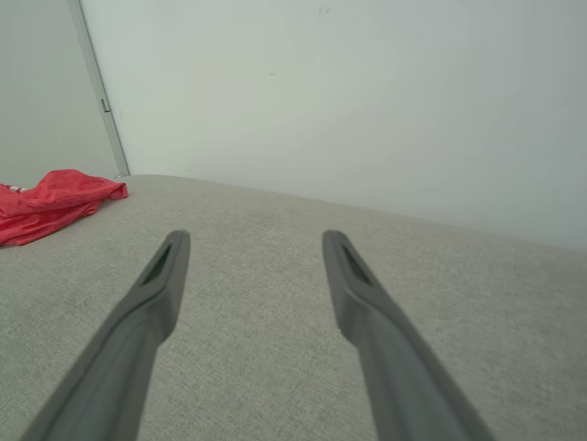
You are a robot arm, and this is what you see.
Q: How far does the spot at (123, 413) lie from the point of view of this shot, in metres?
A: 0.059 m.
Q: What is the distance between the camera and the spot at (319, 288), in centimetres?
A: Roughly 30.6 cm from the viewpoint.
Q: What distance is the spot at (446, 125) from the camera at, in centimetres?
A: Close to 54.2 cm.
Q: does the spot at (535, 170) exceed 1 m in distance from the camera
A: no
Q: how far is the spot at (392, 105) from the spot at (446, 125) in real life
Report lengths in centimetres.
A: ~8.7 cm
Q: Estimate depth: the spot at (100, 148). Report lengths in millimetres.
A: 919 mm, roughly.
